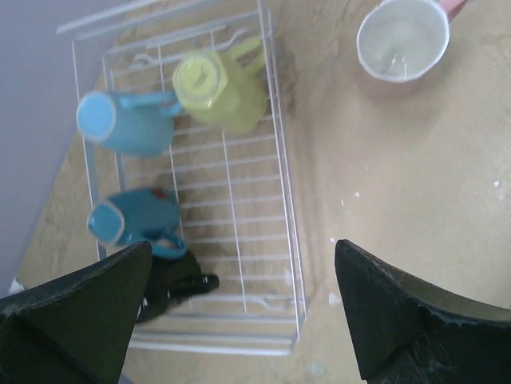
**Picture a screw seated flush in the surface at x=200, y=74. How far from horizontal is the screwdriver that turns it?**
approximately 87 degrees

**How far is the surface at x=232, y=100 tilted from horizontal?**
approximately 75 degrees

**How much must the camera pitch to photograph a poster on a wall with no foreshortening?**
approximately 73 degrees

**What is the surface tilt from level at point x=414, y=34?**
approximately 89 degrees

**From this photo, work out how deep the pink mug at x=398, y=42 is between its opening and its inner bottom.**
approximately 11.3 cm

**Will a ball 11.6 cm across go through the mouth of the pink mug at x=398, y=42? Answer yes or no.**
no

